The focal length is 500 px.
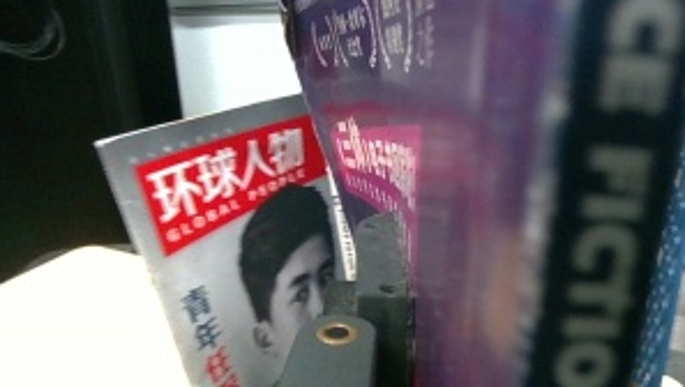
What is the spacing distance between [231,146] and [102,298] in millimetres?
431

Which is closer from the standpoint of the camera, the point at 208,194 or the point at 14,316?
the point at 208,194

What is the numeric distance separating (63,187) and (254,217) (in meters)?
1.64

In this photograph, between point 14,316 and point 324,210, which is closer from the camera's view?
point 324,210

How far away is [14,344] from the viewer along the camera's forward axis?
54.9cm

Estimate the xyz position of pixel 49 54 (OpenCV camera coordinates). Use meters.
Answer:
(-0.885, -0.422, 1.593)

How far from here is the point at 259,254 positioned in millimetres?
323

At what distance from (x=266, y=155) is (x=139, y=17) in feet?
4.87

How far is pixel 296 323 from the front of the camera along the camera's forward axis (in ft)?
1.16

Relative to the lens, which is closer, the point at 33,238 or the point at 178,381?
the point at 178,381

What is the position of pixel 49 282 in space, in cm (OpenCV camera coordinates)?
(-38.5, 11.8, 67.6)

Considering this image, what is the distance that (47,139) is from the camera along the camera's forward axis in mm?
1639

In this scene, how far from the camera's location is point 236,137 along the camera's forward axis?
30.7cm

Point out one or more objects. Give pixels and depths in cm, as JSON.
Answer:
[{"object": "magazine", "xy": [234, 247], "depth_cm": 30.5}]

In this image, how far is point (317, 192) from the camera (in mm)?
374

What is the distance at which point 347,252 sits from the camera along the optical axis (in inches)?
16.27

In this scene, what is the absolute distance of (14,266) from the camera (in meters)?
1.64

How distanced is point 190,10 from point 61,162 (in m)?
0.66
